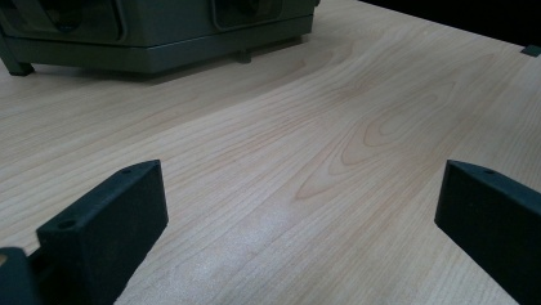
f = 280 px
From the camera's viewpoint, the closer of the spot at column 316, row 43 and the spot at column 169, row 292 is the spot at column 169, row 292.
The spot at column 517, row 260 lies at roughly 68 mm from the camera.
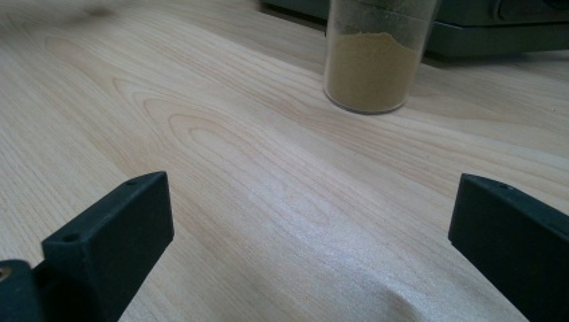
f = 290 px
From the camera's viewpoint, the closer of the spot at column 299, row 255 and the spot at column 408, row 32 is the spot at column 299, row 255.
The spot at column 255, row 164 lies at roughly 138 mm from the camera.
